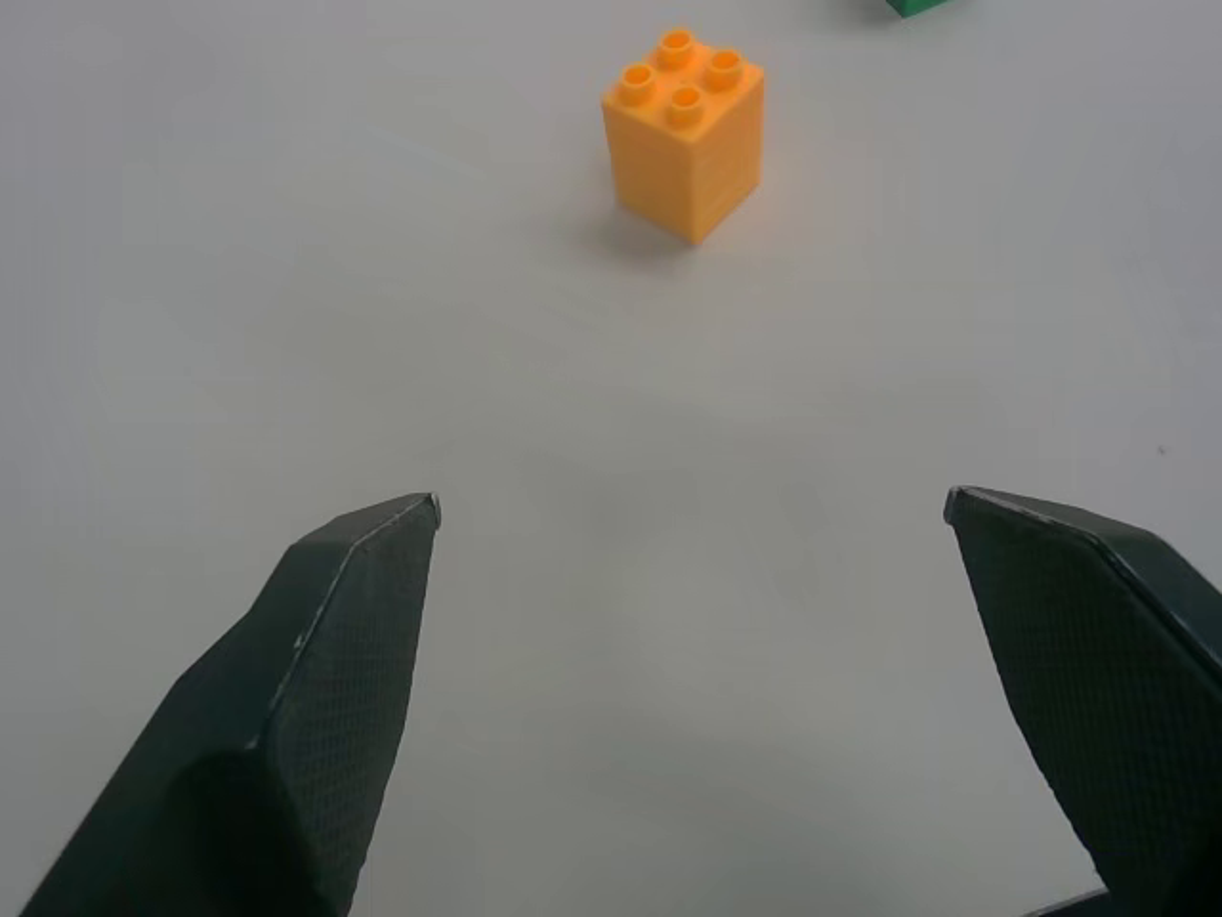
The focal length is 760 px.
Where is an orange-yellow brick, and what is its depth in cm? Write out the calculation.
Position in the image: (684, 109)
Edges: (641, 212), (727, 50)
Size in the image = √((727 - 641)² + (212 - 50)²) = 183 px
Real size ≈ 4.4 cm
Distance = focal length × real size / size in the image = 760 × 4.4 / 183 = 18.3 cm
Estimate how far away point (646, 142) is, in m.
0.184
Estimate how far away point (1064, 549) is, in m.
0.075
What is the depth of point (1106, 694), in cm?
6.8
